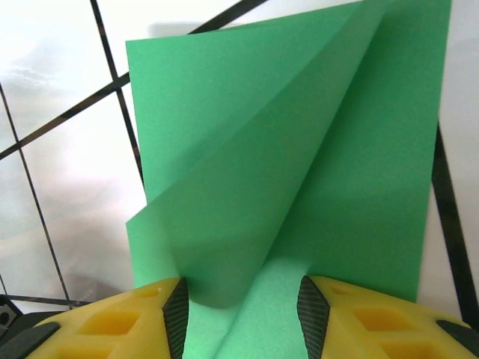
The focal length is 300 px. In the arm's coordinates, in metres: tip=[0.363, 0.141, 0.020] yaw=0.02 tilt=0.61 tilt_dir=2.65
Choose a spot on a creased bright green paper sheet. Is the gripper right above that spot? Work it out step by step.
Creased bright green paper sheet: pixel (287, 129)
Spot straight below the gripper: (258, 280)
Offset right in the picture ≈ 0.011 m
Offset up in the picture ≈ 0.051 m
Picture right, in the arm's axes = (cos(yaw), sin(yaw)) = (cos(0.02), sin(0.02)) = (1.000, 0.020)
Picture up, in the arm's axes = (-sin(yaw), cos(yaw)) = (-0.020, 1.000)
Move = offset right * picture right + offset up * picture up = 0.011 * (1.000, 0.020) + 0.051 * (-0.020, 1.000) = (0.010, 0.051) m
Goal = tip + move = (0.363, 0.141) + (0.010, 0.051) = (0.373, 0.192) m
Distance to move = sqrt(0.010^2 + 0.051^2) = 0.052 m
Lined up (within 0.02 m)? 0.052 >= 0.02, so no
